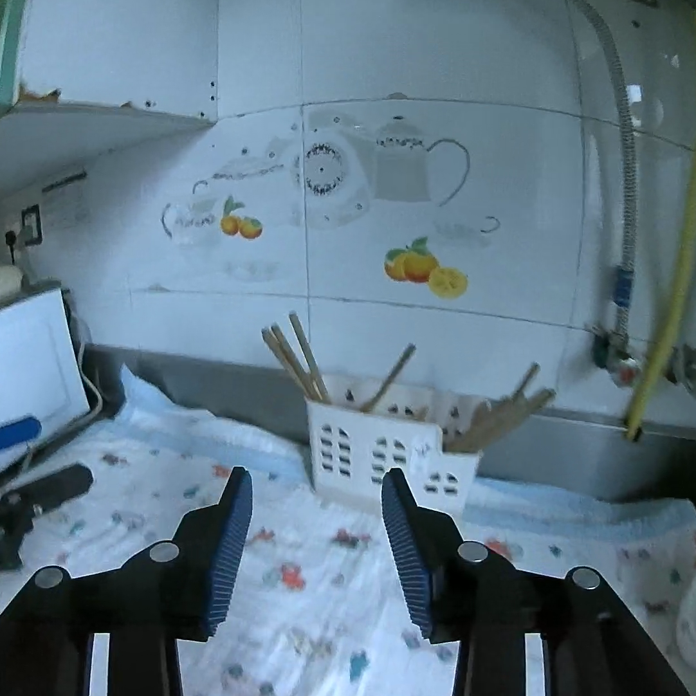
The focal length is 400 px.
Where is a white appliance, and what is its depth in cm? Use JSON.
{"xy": [1, 366], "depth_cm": 48.3}
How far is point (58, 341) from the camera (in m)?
0.584
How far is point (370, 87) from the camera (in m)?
0.361
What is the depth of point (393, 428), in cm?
38.7
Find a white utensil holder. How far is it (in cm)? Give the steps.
Location: (355, 448)
Edges: (311, 451), (474, 479)
Apparent size = sqrt((474 - 311)^2 + (479 - 451)^2) = 165 px
Actual size ≈ 18.6 cm
Depth = focal length * actual size / apparent size = 400 * 18.6 / 165 = 45.1 cm
